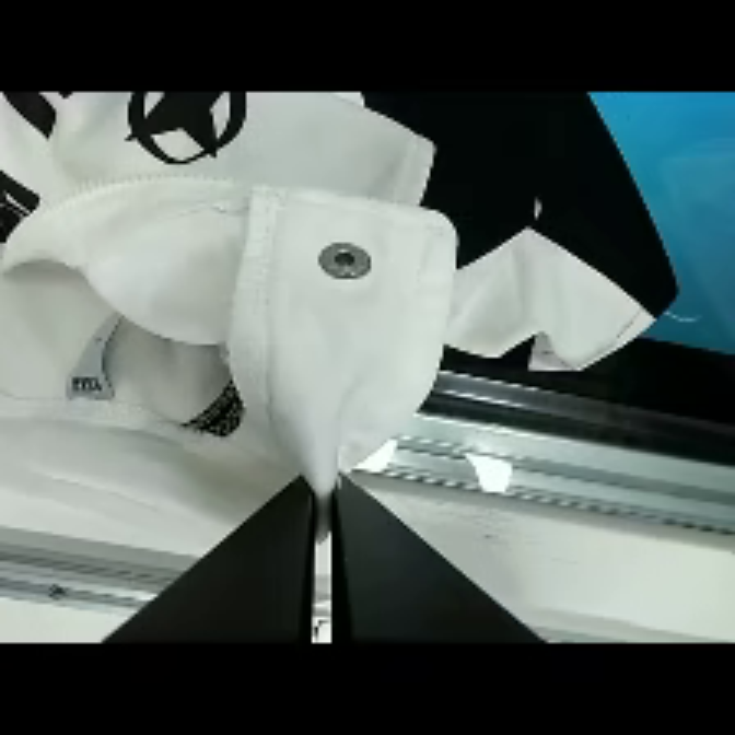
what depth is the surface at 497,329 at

35.3 cm

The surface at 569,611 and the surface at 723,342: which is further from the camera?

The surface at 569,611

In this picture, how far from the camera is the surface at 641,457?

40.6 cm

